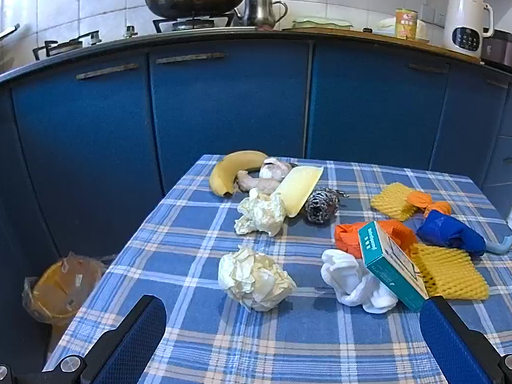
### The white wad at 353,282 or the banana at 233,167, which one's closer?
white wad

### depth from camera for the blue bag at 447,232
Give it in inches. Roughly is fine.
13

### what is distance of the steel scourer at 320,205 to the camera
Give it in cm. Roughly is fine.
37

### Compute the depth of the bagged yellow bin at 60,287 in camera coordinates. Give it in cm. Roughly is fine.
64

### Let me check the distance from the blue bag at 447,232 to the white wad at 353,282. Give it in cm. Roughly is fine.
15

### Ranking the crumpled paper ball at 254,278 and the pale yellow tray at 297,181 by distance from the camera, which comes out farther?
pale yellow tray

